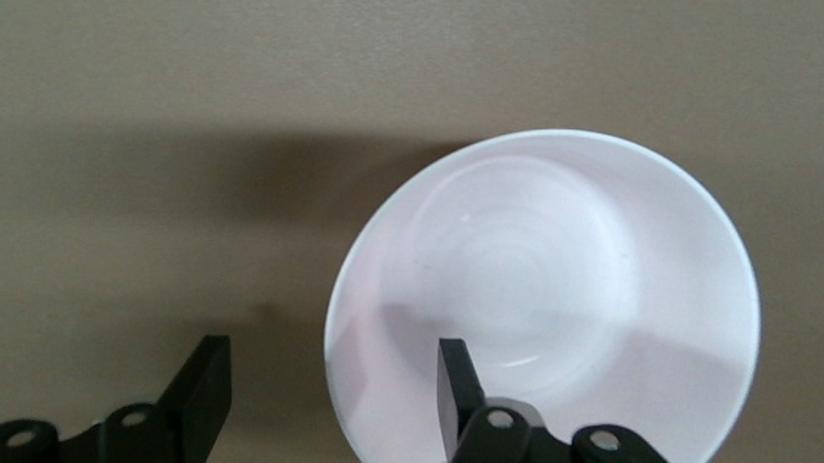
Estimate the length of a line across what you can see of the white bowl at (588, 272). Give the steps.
Physical span ≈ 12.0 cm
Edge pixels: (327, 318), (757, 296)
Span in the image = √((757 - 327)² + (318 - 296)²) = 431 px
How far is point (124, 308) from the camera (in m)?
0.191
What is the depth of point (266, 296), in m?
0.192
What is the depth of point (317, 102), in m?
0.184
